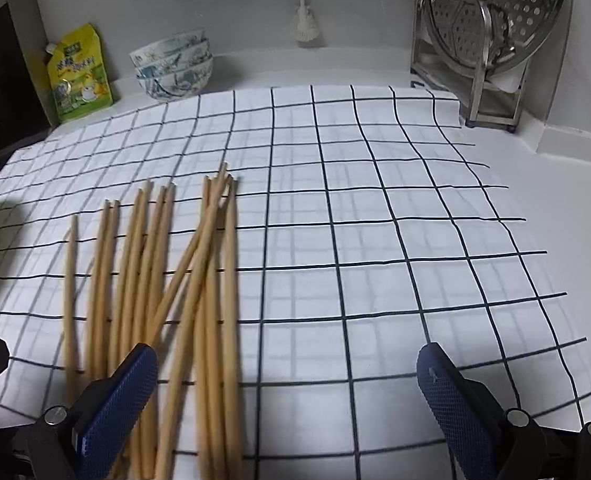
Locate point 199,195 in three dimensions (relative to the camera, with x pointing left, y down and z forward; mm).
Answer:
(81, -38, 266)

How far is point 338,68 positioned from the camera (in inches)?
19.53

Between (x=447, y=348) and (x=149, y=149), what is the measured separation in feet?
1.138

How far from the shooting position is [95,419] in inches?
2.38

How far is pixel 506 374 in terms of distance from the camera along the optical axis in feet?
0.470

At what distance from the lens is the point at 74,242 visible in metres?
0.235

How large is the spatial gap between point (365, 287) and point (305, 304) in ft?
0.126

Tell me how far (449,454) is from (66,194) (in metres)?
0.407

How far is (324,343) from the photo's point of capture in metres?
0.169

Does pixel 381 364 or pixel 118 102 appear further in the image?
pixel 118 102

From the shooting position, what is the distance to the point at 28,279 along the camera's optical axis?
0.211 m

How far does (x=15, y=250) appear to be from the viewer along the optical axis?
23.9 centimetres

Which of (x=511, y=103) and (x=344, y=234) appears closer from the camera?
(x=344, y=234)

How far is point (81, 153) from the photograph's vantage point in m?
0.352

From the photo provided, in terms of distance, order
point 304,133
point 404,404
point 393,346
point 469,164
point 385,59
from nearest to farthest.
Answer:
point 404,404 < point 393,346 < point 469,164 < point 304,133 < point 385,59

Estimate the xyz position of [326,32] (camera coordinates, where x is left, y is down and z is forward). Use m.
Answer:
(-0.053, -0.348, 0.460)

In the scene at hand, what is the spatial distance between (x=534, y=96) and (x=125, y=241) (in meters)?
0.471
